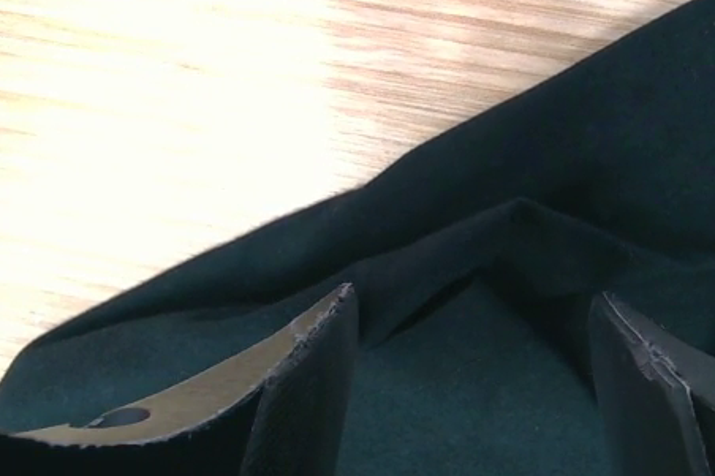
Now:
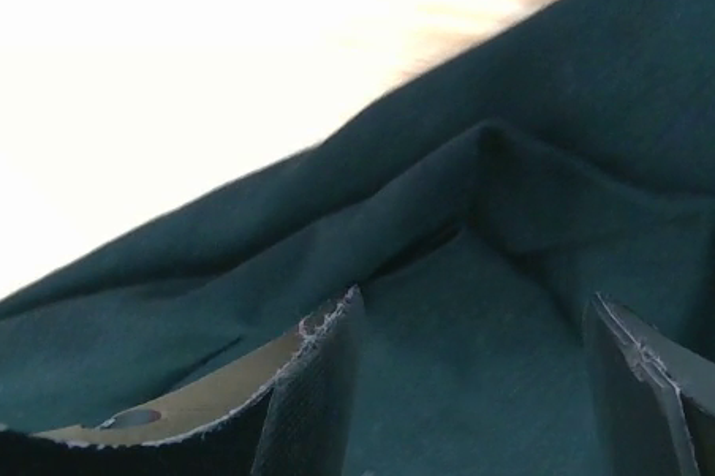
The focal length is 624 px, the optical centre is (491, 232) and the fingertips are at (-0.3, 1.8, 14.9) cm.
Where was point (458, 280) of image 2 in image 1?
[484, 318]
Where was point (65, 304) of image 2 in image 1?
[127, 325]
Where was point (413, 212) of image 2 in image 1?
[444, 256]
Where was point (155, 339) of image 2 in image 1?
[203, 358]
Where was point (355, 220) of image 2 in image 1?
[392, 264]
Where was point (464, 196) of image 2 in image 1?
[491, 241]
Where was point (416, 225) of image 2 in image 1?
[448, 271]
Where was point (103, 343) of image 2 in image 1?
[157, 361]
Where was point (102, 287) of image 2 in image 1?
[159, 310]
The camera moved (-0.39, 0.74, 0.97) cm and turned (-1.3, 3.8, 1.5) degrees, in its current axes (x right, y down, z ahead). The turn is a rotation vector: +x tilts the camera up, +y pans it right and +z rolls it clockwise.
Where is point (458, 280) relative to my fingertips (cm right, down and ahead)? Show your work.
Match in image 1: (484, 318)
Lens distortion: small
With the camera's turn undone = (484, 318) rotated by (1.3, -3.8, -1.5) degrees = (445, 305)
Parallax in y = 305 - 280 = 25 px
Pixels from centre = 305 - 232 = 73 px
Depth = (focal length * move down - pixels from centre * move ahead) / parallax = (624 * 0.74 - 73 * 0.97) / 25 = (461.76 - 70.81) / 25 = 390.95 / 25 = 15.6 cm
Right of the camera = (x - centre x) * depth / focal length = (458 - 491) * 15.6 / 624 = -0.8 cm
Down from the camera = (y - centre y) * depth / focal length = (280 - 232) * 15.6 / 624 = 1.2 cm
From the fingertips = (right, down, depth) - fingertips = (-0.8, 1.2, 15.6) - (-0.3, 1.8, 14.9) = (-0.5, -0.6, 0.7) cm
If I closed now, would that point be between the fingertips? maybe
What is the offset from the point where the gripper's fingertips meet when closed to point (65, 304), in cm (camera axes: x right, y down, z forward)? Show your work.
Match in image 1: (127, 325)
Lens distortion: small
With the camera's turn undone = (127, 325) rotated by (1.3, -3.8, -1.5) degrees = (73, 325)
Parallax in y = 325 - 304 = 21 px
Pixels from centre = 325 - 232 = 93 px
Depth = (focal length * move down - pixels from centre * move ahead) / parallax = (624 * 0.74 - 93 * 0.97) / 21 = (461.76 - 90.21) / 21 = 371.55 / 21 = 17.7 cm
Right of the camera: about -12.3 cm
Down from the camera: about 2.1 cm
From the fingertips = (right, down, depth) - fingertips = (-12.3, 2.1, 17.7) - (-0.3, 1.8, 14.9) = (-12.0, 0.3, 2.8) cm
If I closed now, would that point be between the fingertips? no
